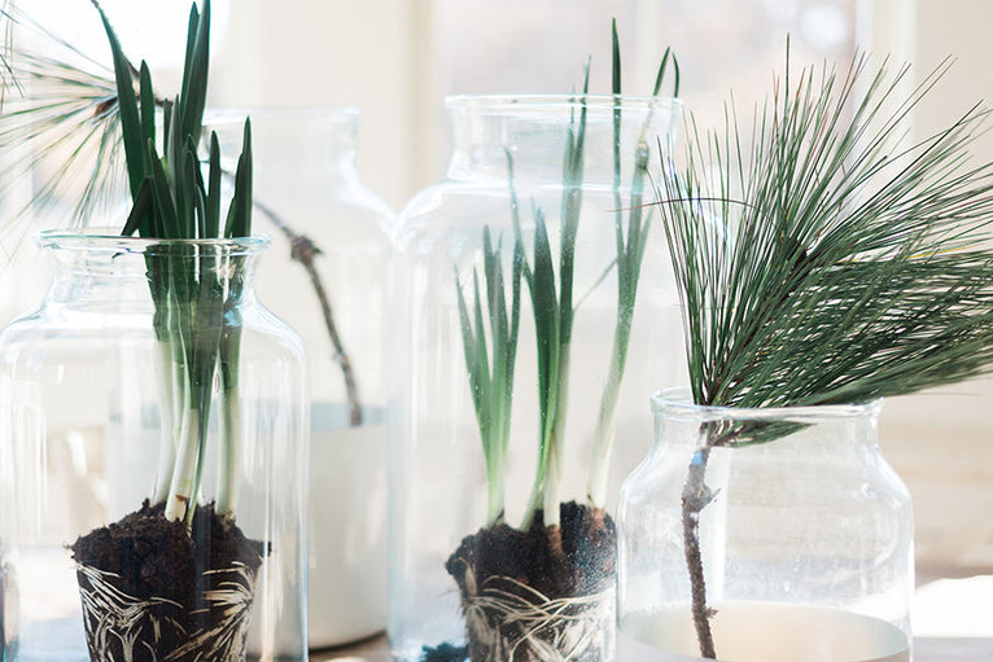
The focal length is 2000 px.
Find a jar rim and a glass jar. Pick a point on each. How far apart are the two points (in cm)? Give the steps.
Jar rim: at (727, 413), depth ≈ 93.2 cm
Glass jar: at (521, 398), depth ≈ 106.2 cm
Difference in the image plane ≈ 8.7 cm
Depth difference = 106.2 - 93.2 = 13.0 cm
Total distance = √(difference in the image plane² + depth difference²) = √(8.7² + 13.0²) = 15.6 cm
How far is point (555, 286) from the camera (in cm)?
104.7
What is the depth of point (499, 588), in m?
1.048
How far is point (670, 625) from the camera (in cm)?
96.4
